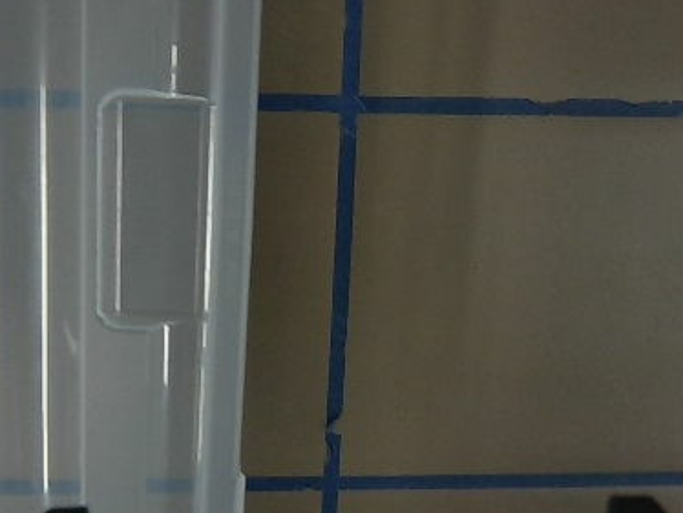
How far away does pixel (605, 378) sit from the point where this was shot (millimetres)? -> 541 mm
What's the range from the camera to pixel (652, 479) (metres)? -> 0.566 m
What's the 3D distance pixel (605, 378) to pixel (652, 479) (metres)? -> 0.080 m
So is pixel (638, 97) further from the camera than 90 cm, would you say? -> no
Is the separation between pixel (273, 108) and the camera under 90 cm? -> yes
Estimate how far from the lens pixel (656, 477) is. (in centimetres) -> 56.6 cm
